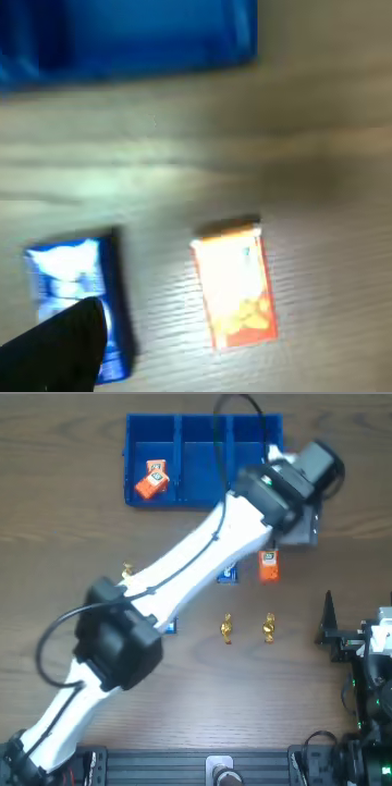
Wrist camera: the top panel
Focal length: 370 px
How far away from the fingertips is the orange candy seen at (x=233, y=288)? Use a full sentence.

Measured from the fingertips, the orange candy seen at (x=233, y=288) is 10.7 centimeters away.

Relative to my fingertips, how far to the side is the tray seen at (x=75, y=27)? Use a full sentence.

The TCP must translate sideways to align with the tray seen at (x=75, y=27), by 10.2 centimeters to the left.

